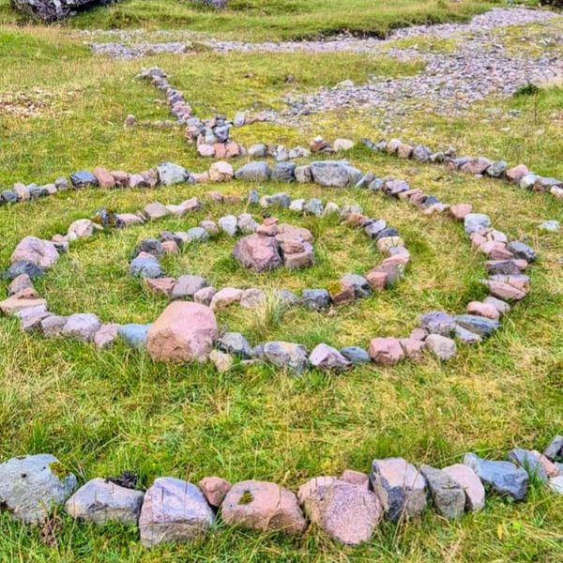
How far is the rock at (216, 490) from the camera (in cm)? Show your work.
Opposite edges: (224, 478), (209, 505)
Physical span ≈ 18.2 cm
Apparent span = √((224 - 209)² + (505 - 478)²) = 31 px
Focal length ≈ 610 px
Depth = focal length × physical span / apparent span = 610 × 18.2 / 31 = 358.1 cm
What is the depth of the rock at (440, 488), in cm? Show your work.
Opposite edges: (429, 465), (449, 519)
Physical span ≈ 34.4 cm
Apparent span = √((449 - 429)² + (519 - 465)²) = 58 px
Depth = focal length × physical span / apparent span = 610 × 34.4 / 58 = 361.8 cm
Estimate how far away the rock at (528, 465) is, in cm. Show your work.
Opposite edges: (512, 449), (548, 478)
Physical span ≈ 30.2 cm
Apparent span = √((548 - 512)² + (478 - 449)²) = 46 px
Depth = focal length × physical span / apparent span = 610 × 30.2 / 46 = 400.5 cm
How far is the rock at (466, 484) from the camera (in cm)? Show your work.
Opposite edges: (452, 465), (482, 508)
Physical span ≈ 32.6 cm
Apparent span = √((482 - 452)² + (508 - 465)²) = 52 px
Depth = focal length × physical span / apparent span = 610 × 32.6 / 52 = 382.4 cm
